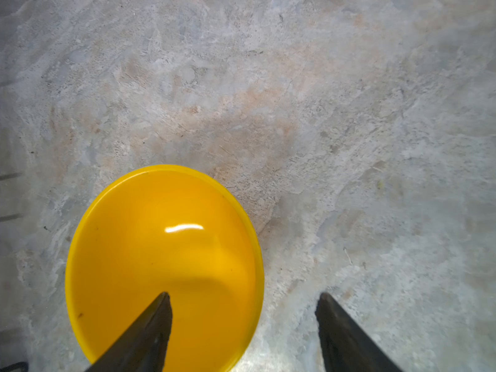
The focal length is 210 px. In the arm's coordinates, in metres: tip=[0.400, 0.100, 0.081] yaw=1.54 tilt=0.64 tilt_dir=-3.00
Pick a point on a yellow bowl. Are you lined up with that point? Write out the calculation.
Yellow bowl: at (165, 235)
Going straight down, the gripper lands at: (258, 271)
Gap right in the picture ≈ -0.067 m
Gap up in the picture ≈ 0.025 m
Picture right, in the arm's axes = (cos(yaw), sin(yaw)) = (cos(1.54), sin(1.54)) = (0.031, 1.000)
Picture up, in the arm's axes = (-sin(yaw), cos(yaw)) = (-1.000, 0.031)
Move = gap right × picture right + gap up × picture up = -0.067 × (0.031, 1.000) + 0.025 × (-1.000, 0.031) = (-0.027, -0.066) m
Goal = tip + move = (0.400, 0.100) + (-0.027, -0.066) = (0.373, 0.034) m
Length of the move = √((-0.027)² + (-0.066)²) = 0.071 m
Lined up (within 0.02 m)? 0.071 ≥ 0.02, so no
